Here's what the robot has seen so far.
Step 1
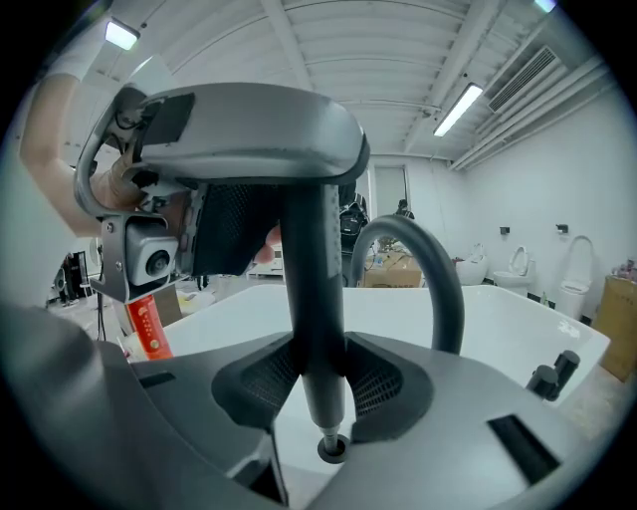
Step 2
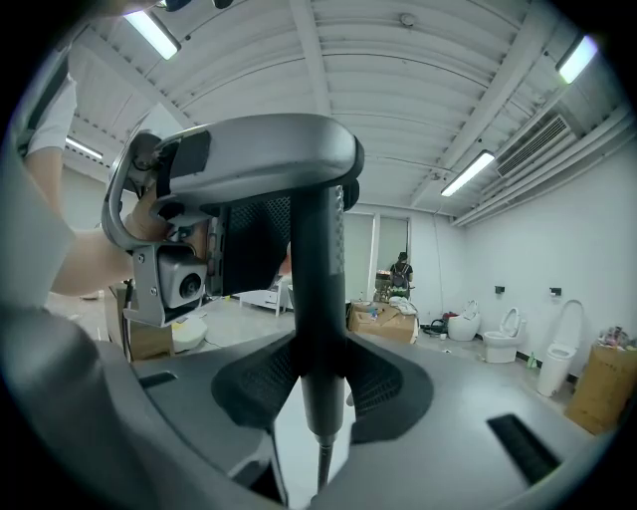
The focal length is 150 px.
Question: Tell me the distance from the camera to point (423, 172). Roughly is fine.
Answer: The distance from the camera to point (423, 172) is 2.4 m.

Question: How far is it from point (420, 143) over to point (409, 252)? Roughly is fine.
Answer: The actual distance between point (420, 143) and point (409, 252) is close to 2.6 m.

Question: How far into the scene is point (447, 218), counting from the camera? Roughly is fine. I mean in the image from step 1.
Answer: In camera coordinates, point (447, 218) has a depth of 3.1 m.

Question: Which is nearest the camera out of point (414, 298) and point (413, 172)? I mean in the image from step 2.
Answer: Checking point (414, 298) against point (413, 172), the one with less depth is point (413, 172).

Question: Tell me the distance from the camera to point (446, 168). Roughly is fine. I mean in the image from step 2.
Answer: Along the camera's viewing axis, point (446, 168) is 1.9 m out.

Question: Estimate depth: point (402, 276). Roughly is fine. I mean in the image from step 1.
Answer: Point (402, 276) appears at a camera distance of 2.0 m.

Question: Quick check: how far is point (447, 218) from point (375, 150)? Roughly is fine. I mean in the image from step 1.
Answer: The straight-line distance between point (447, 218) and point (375, 150) is 2.5 m.

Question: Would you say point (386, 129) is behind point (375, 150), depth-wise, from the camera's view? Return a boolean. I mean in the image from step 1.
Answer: False

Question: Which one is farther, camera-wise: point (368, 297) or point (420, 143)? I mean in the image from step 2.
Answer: Between point (368, 297) and point (420, 143), the greater distance from the camera belongs to point (368, 297).

